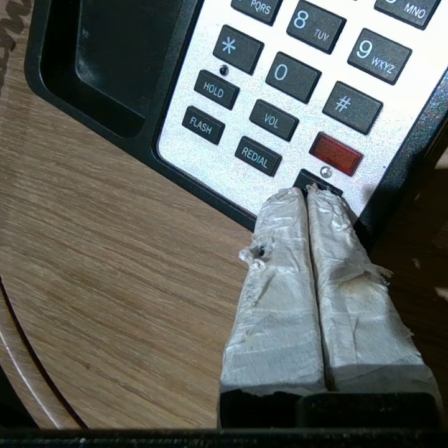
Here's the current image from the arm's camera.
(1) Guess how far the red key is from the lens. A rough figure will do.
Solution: 0.12 m
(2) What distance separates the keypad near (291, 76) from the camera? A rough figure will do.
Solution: 0.12 m
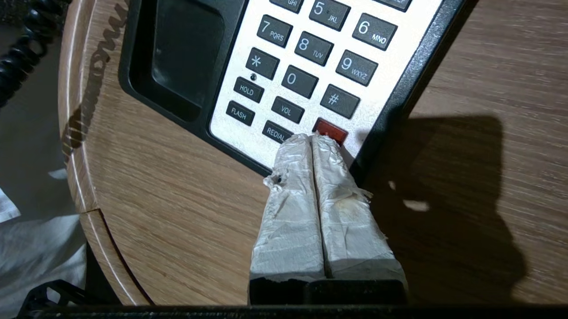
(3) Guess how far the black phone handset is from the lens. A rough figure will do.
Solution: 0.19 m
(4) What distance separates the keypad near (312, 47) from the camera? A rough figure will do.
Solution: 0.12 m
